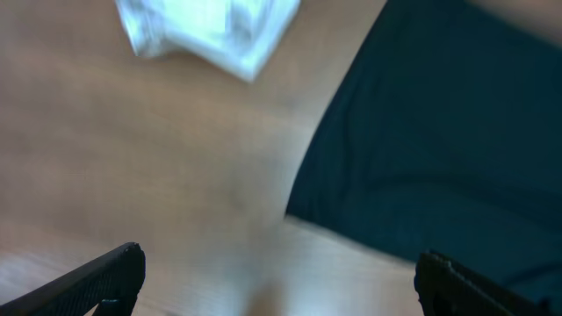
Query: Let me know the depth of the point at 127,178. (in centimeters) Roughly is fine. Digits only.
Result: 44
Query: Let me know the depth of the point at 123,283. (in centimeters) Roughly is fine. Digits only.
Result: 8
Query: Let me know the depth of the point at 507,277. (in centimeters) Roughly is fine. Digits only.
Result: 42
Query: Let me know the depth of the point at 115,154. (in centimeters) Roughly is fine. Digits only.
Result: 44
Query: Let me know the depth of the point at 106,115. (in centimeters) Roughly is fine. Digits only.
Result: 45
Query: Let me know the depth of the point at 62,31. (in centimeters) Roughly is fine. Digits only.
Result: 45
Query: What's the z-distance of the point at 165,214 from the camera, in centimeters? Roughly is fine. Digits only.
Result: 44
